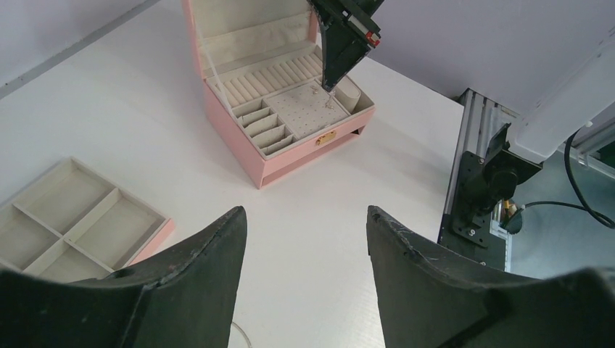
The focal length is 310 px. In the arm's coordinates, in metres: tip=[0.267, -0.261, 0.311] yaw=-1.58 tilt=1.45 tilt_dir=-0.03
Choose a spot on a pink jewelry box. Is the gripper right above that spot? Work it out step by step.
Pink jewelry box: at (278, 119)
Where the gripper would land: (257, 313)
Error right in the picture ≈ 0.003 m
Error up in the picture ≈ 0.259 m
Picture right, in the arm's axes = (cos(yaw), sin(yaw)) = (cos(-1.58), sin(-1.58)) = (-0.009, -1.000)
Picture up, in the arm's axes = (-sin(yaw), cos(yaw)) = (1.000, -0.009)
Move = error right × picture right + error up × picture up = 0.003 × (-0.009, -1.000) + 0.259 × (1.000, -0.009) = (0.259, -0.005) m
New position = tip + move = (0.267, -0.261) + (0.259, -0.005) = (0.526, -0.266) m
Length of the move = √(0.259² + (-0.005)²) = 0.259 m
Lined up (within 0.02 m)? 0.259 ≥ 0.02, so no
